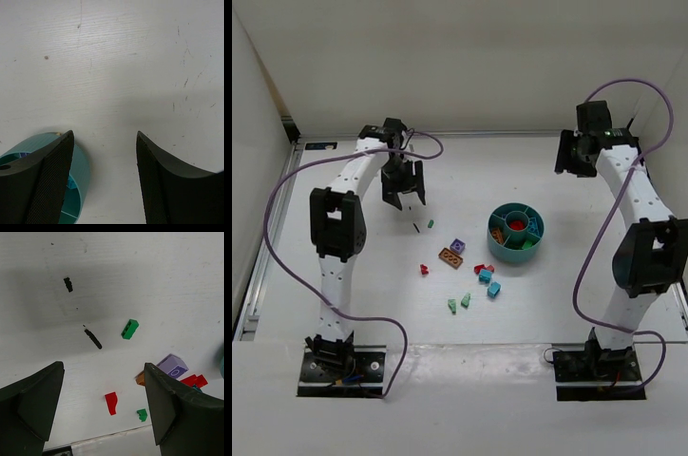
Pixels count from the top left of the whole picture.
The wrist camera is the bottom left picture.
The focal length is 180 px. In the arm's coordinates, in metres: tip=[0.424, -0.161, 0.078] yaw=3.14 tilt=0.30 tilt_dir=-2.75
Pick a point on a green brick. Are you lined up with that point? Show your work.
Green brick: at (130, 329)
Going straight down, the gripper lands at: (87, 319)
Error right in the picture ≈ 0.046 m
Error up in the picture ≈ -0.017 m
Picture right, in the arm's axes = (cos(yaw), sin(yaw)) = (cos(3.14), sin(3.14)) = (-1.000, 0.002)
Picture up, in the arm's axes = (-sin(yaw), cos(yaw)) = (-0.002, -1.000)
Move = error right × picture right + error up × picture up = 0.046 × (-1.000, 0.002) + (-0.017) × (-0.002, -1.000) = (-0.046, 0.017) m
Target = tip + move = (0.424, -0.161) + (-0.046, 0.017) = (0.378, -0.144) m
Length of the move = √((-0.046)² + 0.017²) = 0.049 m
Lined up (within 0.02 m)? 0.049 ≥ 0.02, so no
